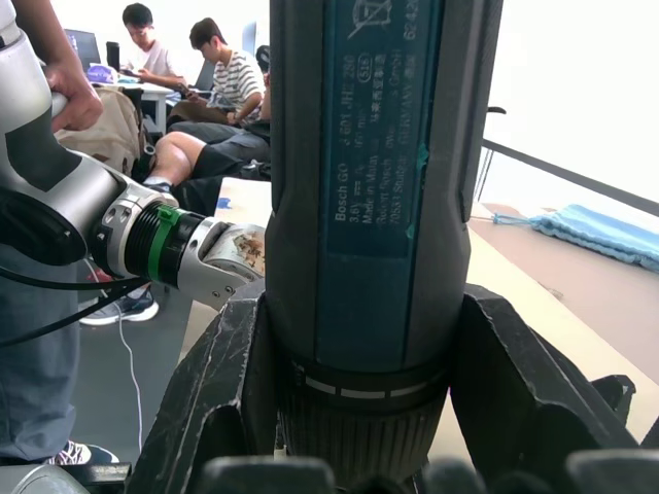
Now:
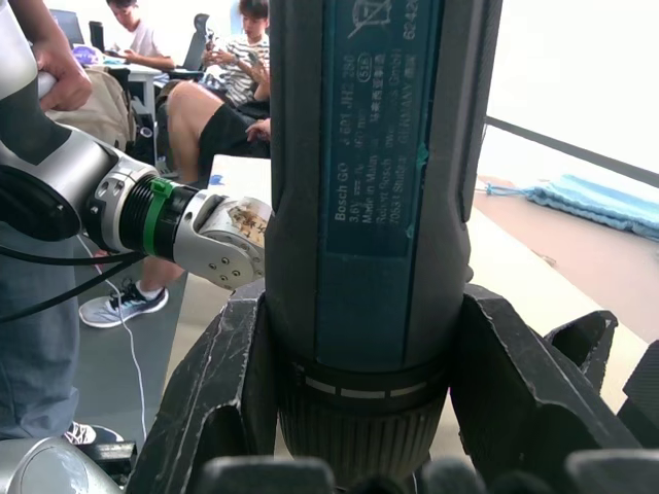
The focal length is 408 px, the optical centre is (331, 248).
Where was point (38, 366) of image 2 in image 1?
[36, 383]
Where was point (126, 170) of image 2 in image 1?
[133, 197]
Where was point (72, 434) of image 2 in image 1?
[67, 454]
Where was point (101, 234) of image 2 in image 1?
[106, 259]
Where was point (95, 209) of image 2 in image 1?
[101, 235]
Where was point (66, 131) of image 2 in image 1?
[76, 158]
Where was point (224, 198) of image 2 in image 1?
[230, 225]
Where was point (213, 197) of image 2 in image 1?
[219, 224]
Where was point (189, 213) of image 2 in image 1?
[195, 241]
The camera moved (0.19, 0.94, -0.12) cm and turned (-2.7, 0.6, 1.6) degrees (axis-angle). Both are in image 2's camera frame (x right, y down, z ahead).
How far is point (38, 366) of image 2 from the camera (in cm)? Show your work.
Same point in image 1: (36, 383)
Lens distortion: small
Corrected for the turn = (36, 383) rotated by (2.7, -0.6, -1.6) degrees = (37, 371)
Disparity in y = 371 − 366 = 5 px, too small to triangulate
Estimated depth ≈ 77.5 cm
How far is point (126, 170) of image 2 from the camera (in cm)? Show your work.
Same point in image 1: (133, 197)
Lens distortion: small
Corrected for the turn = (133, 197) rotated by (2.7, -0.6, -1.6) degrees = (125, 183)
Disparity in y = 183 − 170 = 13 px
Pixels from centre = 183 − 248 = -65 px
Depth = (focal length × move down − pixels from centre × move ahead) / disparity = (408 × 0.94 − (-65) × (-0.12)) / 13 = (383.52 − 7.8) / 13 = 375.72 / 13 = 28.9 cm
